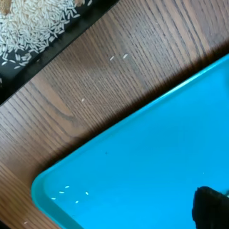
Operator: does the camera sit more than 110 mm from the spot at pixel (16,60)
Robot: Yes
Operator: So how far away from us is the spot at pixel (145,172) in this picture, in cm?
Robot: 31.4 cm
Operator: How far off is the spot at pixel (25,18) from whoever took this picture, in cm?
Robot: 20.9 cm
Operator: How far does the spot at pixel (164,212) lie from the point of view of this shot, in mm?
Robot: 352 mm
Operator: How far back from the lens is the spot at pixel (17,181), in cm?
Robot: 30.9 cm
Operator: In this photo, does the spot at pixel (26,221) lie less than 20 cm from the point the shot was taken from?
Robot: No
